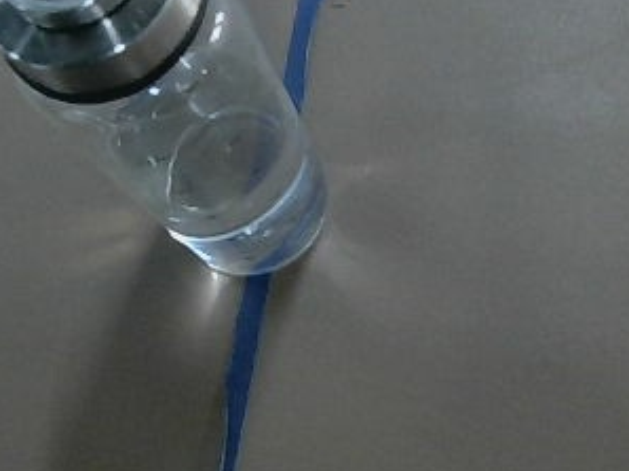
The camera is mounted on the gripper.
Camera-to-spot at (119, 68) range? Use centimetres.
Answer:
Approximately 22.2 cm.
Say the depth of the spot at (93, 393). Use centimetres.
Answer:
Approximately 36.3 cm.
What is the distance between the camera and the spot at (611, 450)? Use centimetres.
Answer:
Approximately 32.9 cm.
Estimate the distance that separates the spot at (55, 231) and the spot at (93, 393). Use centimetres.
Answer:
Approximately 6.7 cm.
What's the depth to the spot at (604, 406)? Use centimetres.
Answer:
Approximately 33.4 cm.
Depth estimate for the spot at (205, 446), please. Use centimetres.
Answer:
Approximately 35.1 cm.
